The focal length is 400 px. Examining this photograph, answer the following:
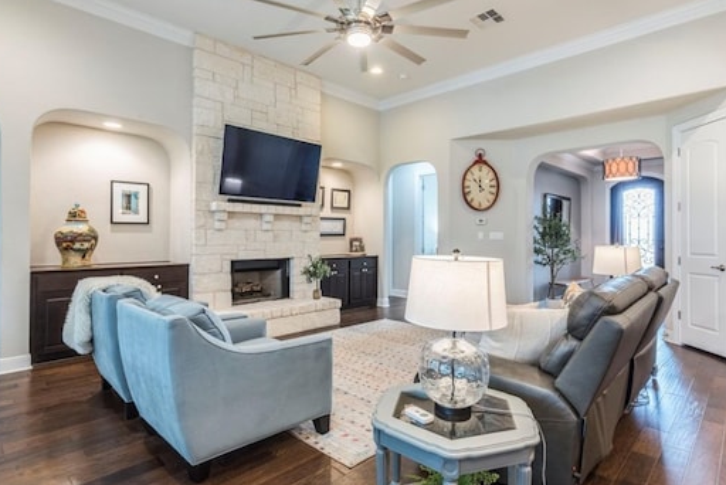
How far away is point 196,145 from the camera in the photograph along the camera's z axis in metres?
4.84

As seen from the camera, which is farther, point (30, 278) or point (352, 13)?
point (30, 278)

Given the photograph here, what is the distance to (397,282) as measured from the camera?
8779 mm

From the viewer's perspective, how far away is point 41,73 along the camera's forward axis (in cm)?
382

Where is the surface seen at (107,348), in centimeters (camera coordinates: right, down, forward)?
(-178, 73, 287)

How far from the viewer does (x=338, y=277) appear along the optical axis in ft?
21.7

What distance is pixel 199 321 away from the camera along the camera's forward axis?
7.40 feet

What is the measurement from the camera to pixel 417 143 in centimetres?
660

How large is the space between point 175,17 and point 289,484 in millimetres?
4649

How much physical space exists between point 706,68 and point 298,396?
4.93 m

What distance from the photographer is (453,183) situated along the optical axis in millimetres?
6236

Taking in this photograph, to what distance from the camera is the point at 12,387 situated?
3.41 m

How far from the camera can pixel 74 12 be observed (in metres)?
3.95

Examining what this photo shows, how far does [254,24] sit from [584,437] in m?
4.78

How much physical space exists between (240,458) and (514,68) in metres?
5.43

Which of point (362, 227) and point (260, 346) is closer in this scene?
point (260, 346)

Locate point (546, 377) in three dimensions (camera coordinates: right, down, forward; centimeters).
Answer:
(94, 69, 208)

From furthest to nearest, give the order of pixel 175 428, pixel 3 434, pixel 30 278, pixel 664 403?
pixel 30 278, pixel 664 403, pixel 3 434, pixel 175 428

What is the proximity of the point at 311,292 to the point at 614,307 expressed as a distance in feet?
14.8

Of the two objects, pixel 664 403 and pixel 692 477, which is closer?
pixel 692 477

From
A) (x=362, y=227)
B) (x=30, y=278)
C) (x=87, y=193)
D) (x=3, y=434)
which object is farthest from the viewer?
(x=362, y=227)

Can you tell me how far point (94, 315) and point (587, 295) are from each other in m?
3.37

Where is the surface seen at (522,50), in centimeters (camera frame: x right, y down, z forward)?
(203, -245, 499)
